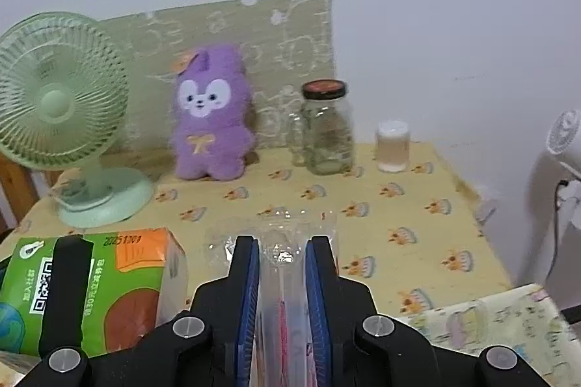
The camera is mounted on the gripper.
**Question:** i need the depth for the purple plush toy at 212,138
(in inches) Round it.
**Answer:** approximately 25 inches

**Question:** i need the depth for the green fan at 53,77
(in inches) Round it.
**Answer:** approximately 17 inches

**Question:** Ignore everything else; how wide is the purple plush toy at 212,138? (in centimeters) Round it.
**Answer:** approximately 11 centimeters

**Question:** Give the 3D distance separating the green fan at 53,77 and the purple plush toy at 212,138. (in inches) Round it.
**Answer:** approximately 11 inches

